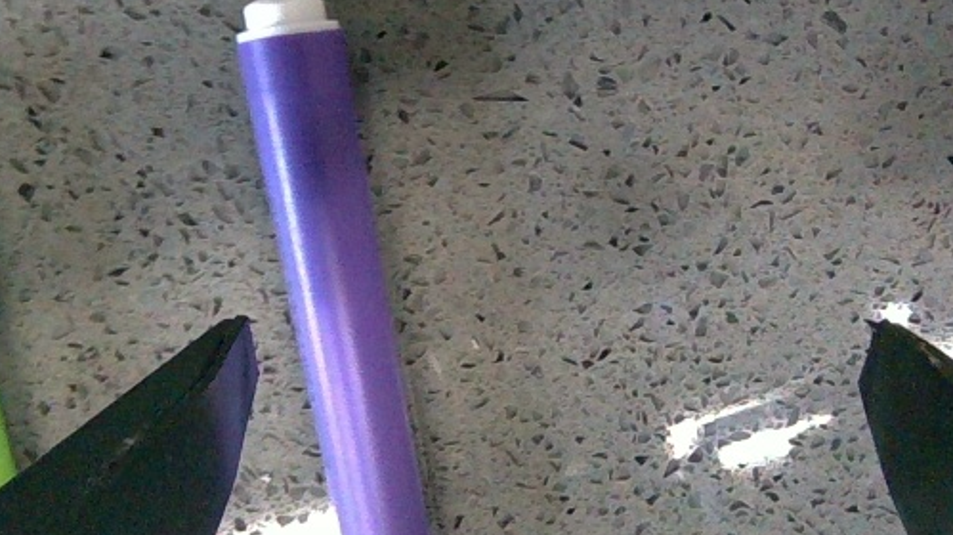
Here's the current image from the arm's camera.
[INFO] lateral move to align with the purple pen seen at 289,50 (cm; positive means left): +3.7
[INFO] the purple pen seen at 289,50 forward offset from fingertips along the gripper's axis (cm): 2.7
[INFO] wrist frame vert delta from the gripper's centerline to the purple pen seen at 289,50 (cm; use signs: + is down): -3.2
